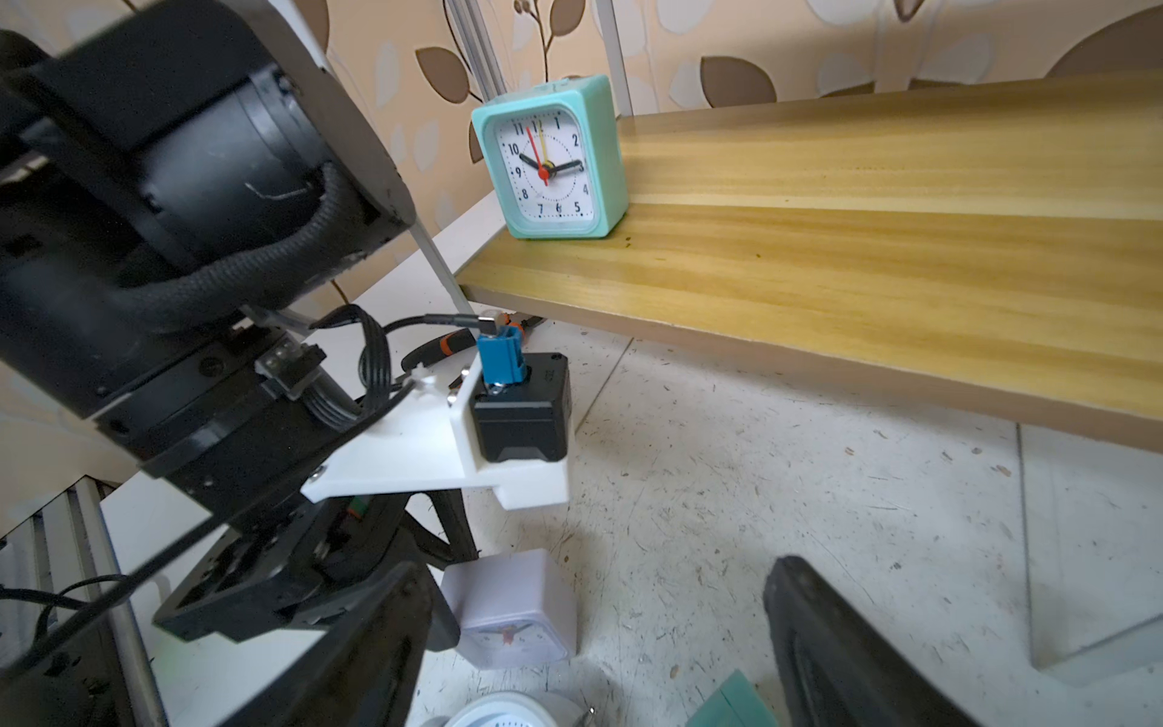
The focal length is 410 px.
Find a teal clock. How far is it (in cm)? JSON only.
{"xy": [547, 129], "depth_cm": 17.9}
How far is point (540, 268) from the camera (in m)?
0.20
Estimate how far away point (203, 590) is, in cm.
13.6
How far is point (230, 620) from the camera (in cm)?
13.3
